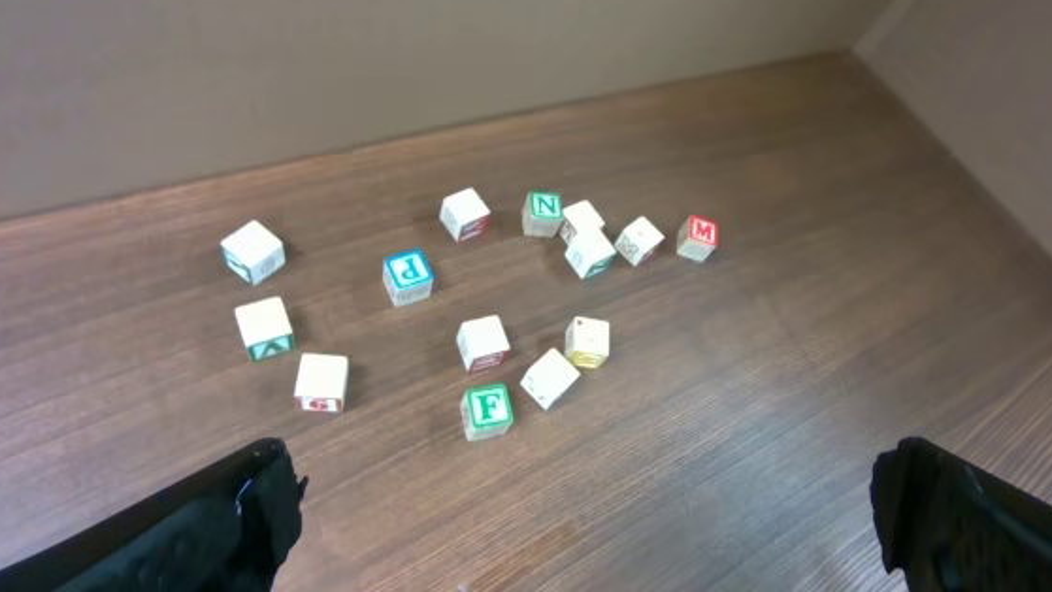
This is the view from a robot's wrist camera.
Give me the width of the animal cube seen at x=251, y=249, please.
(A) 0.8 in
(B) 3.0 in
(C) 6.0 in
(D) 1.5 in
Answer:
D
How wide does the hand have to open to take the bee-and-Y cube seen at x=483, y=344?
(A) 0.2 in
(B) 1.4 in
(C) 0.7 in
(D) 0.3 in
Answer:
B
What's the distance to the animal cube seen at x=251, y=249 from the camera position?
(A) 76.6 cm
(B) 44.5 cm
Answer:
B
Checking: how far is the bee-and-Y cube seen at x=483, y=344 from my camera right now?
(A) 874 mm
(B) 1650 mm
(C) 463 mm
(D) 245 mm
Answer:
C
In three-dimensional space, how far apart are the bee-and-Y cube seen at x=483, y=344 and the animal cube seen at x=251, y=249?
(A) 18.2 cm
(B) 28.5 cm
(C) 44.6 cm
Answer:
A
